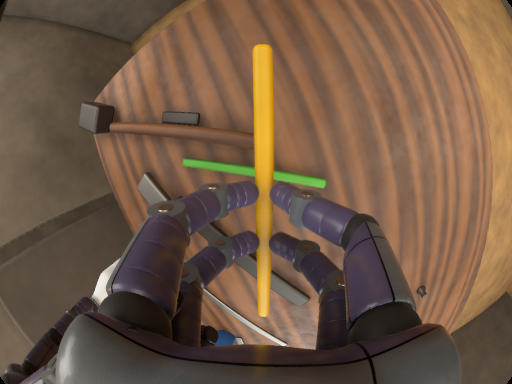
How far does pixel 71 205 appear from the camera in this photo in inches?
20.07

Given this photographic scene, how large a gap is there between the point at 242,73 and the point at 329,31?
159 millimetres

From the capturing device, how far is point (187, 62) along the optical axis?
0.267m

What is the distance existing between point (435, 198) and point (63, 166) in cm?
117.1

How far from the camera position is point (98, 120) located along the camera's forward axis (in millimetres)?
290

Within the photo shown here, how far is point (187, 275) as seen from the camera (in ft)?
0.334

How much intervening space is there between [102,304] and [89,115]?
460mm

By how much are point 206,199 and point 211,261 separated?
44 millimetres

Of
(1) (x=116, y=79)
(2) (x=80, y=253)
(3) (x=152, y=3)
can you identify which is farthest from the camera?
(3) (x=152, y=3)

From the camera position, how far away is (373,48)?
19.8 centimetres

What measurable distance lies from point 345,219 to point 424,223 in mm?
325

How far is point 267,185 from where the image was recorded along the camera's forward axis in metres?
0.139

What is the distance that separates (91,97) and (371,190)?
1.261 meters

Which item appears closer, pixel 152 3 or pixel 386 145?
pixel 386 145

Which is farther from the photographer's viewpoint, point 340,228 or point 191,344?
point 340,228

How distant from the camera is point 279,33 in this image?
8.86 inches

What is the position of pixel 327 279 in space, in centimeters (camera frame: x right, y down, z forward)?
(4.3, 5.3, 10.2)

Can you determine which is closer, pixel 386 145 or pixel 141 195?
pixel 386 145

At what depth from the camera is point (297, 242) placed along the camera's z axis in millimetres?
142

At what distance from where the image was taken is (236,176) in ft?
1.018

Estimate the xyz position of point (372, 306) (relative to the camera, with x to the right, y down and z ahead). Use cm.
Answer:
(3.2, 3.1, 3.9)

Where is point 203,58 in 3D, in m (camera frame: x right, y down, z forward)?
(-0.089, -0.227, 0.260)

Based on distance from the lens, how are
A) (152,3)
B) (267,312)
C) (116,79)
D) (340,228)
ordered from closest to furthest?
(340,228) → (267,312) → (116,79) → (152,3)
